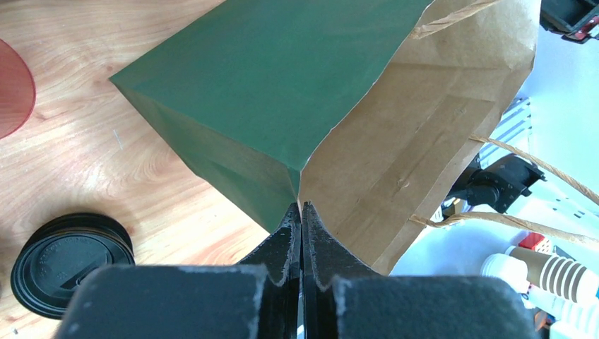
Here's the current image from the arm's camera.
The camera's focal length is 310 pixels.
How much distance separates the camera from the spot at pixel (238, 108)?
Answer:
16.2 cm
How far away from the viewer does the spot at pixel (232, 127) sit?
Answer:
15.2 cm
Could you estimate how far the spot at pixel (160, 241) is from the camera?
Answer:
36.5 cm
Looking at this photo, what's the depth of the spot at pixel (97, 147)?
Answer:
31.8 cm
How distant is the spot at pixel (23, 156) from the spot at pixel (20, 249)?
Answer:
9.4 cm
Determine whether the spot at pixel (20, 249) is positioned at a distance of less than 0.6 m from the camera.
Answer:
Yes
